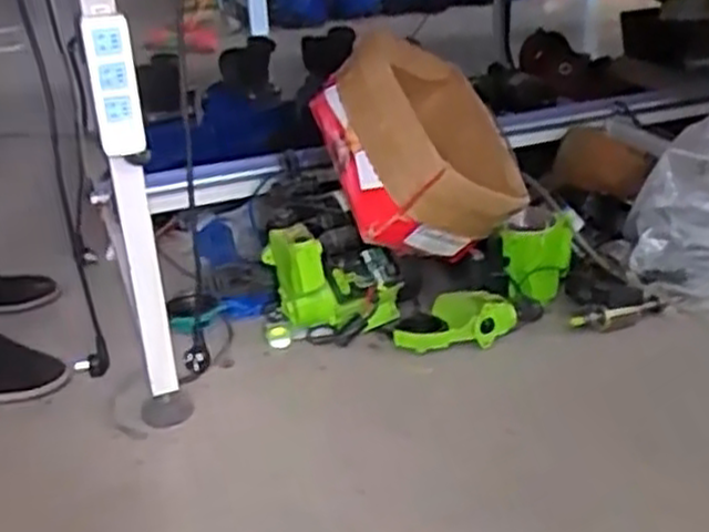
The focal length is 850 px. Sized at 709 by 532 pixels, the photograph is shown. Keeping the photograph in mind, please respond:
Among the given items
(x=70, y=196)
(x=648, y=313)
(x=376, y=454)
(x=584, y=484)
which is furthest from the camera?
(x=70, y=196)

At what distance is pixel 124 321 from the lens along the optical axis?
1.49 meters

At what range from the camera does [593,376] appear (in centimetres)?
128.3

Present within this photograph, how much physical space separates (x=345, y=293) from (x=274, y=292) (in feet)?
0.53

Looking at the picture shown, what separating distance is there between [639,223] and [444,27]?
5.192 ft

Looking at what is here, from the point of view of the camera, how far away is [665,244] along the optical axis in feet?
4.77

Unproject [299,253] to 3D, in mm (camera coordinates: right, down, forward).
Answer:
(-88, -21, 1372)

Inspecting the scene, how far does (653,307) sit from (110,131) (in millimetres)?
908

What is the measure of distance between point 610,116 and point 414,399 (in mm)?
843

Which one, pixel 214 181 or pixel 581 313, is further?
pixel 214 181

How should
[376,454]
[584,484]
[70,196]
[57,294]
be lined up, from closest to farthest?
[584,484], [376,454], [57,294], [70,196]

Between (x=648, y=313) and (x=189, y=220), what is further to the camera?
(x=189, y=220)

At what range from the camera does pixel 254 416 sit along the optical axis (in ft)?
4.36

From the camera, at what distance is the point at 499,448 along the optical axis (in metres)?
1.17

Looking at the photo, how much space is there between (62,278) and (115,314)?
13.5cm

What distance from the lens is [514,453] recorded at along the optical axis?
1145 millimetres

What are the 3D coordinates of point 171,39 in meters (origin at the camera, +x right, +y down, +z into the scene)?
(-0.600, -0.742, 2.797)

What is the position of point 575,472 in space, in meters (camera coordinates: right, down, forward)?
(0.289, 0.270, 1.100)

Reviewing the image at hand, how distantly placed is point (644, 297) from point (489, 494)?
503 mm

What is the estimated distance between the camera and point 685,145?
1.50 meters

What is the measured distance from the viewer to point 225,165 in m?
1.61

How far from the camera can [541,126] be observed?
174.4cm

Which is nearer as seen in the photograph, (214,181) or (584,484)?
(584,484)
